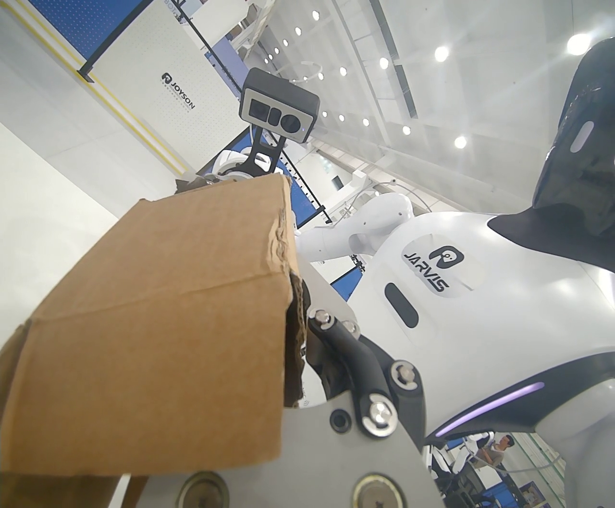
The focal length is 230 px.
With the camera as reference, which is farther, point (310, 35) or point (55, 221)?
point (310, 35)

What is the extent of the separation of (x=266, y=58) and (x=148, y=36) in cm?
545.7

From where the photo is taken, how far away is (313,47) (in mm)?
5468

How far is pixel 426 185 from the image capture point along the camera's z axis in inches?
221.31

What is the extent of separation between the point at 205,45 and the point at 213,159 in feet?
3.557

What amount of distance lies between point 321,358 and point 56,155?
2.010 metres

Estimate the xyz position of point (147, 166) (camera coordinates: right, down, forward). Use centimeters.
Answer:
(-143.1, -89.1, 218.3)

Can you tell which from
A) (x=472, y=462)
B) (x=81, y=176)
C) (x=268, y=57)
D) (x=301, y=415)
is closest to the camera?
(x=301, y=415)

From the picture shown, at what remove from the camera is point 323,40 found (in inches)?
201.55

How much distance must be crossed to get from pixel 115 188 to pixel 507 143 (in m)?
5.531

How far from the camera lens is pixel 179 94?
2.284 meters

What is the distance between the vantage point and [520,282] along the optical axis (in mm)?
217

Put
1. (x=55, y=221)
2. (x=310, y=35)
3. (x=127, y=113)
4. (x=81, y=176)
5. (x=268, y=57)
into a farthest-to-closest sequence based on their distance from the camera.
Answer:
(x=268, y=57) → (x=310, y=35) → (x=127, y=113) → (x=81, y=176) → (x=55, y=221)

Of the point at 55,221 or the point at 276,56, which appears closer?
the point at 55,221

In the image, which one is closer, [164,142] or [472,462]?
[164,142]

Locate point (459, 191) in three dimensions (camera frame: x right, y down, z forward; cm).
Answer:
(369.4, -148.2, 498.2)

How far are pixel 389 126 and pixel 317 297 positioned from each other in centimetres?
672.3

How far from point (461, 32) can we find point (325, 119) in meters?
3.962

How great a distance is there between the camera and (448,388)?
22.8 centimetres

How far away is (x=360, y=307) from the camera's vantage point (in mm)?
356

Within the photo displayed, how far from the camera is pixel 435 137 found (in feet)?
15.558

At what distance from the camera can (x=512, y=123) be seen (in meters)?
3.401

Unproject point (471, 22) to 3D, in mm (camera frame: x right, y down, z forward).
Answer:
(2540, -3368, 2886)
